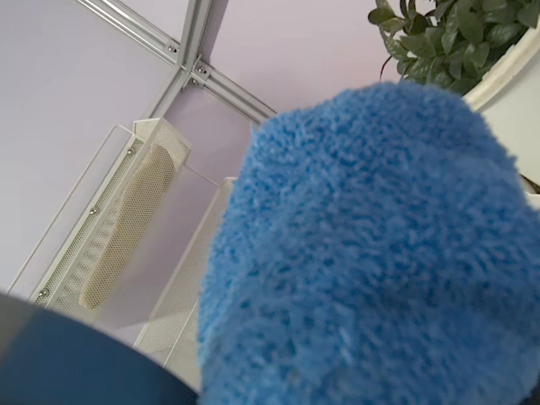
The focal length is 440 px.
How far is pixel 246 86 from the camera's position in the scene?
84.5 cm

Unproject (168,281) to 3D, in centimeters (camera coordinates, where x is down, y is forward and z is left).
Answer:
(12.9, 76.5, 17.4)

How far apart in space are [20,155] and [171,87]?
27.0cm

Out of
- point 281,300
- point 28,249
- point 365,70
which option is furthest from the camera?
point 28,249

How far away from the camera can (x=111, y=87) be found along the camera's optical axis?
0.809 metres

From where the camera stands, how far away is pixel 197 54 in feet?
2.605

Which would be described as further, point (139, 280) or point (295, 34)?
point (139, 280)

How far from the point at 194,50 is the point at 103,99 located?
0.587 ft

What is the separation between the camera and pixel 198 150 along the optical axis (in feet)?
2.751

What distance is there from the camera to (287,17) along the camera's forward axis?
634 mm

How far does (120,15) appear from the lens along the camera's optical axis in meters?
0.813

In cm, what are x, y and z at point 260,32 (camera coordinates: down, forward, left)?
(-24.2, 69.2, 1.3)

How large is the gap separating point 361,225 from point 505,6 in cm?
28.0

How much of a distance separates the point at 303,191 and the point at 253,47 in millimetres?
703

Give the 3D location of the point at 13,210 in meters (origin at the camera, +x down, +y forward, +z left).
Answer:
(0.015, 0.728, 0.406)

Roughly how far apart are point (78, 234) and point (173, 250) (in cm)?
15.1

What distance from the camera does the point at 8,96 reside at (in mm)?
758

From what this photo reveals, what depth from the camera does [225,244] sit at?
0.077 metres

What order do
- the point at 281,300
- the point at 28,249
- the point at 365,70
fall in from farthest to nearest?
1. the point at 28,249
2. the point at 365,70
3. the point at 281,300

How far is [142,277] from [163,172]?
187 millimetres

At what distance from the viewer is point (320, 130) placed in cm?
7.7

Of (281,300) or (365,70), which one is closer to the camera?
(281,300)

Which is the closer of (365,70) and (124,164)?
(365,70)
